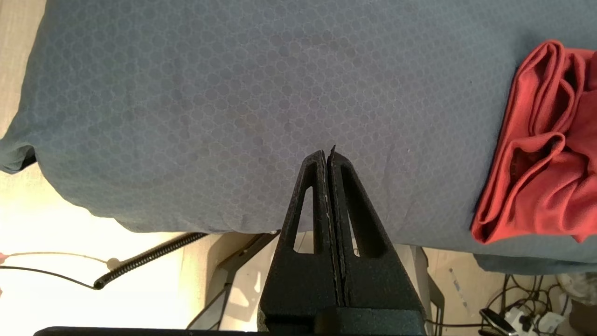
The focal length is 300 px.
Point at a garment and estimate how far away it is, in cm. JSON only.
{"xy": [546, 172], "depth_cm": 25.7}
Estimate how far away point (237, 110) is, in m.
0.188
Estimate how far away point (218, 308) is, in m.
0.530
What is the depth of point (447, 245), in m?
0.324
